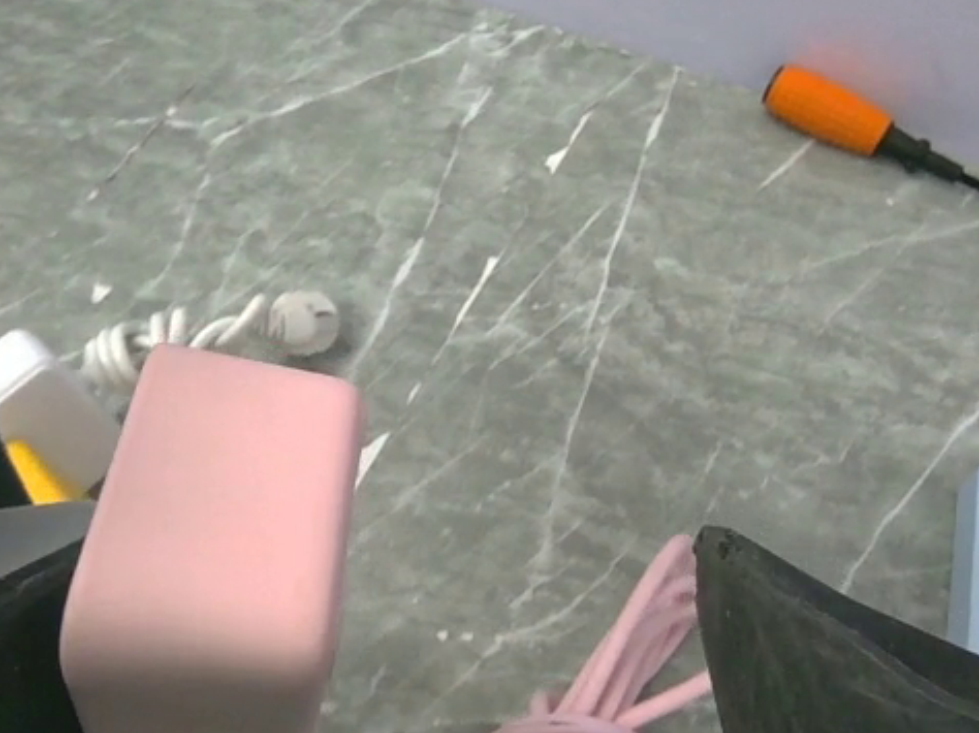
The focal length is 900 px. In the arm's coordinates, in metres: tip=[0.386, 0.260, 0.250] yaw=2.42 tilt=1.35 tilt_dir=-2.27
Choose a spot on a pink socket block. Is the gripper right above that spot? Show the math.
Pink socket block: at (203, 601)
Going straight down, the gripper lands at: (425, 543)
Offset right in the image ≈ -0.015 m
Offset up in the image ≈ -0.025 m
Image right, in the arm's axes = (cos(yaw), sin(yaw)) = (cos(2.42), sin(2.42)) = (-0.751, 0.661)
Image up, in the arm's axes = (-sin(yaw), cos(yaw)) = (-0.661, -0.751)
Move = offset right × image right + offset up × image up = -0.015 × (-0.751, 0.661) + (-0.025) × (-0.661, -0.751) = (0.028, 0.009) m
Goal = tip + move = (0.386, 0.260) + (0.028, 0.009) = (0.414, 0.269) m
Length of the move = √(0.028² + 0.009²) = 0.029 m
Lined up (within 0.02 m)? 0.029 ≥ 0.02, so no
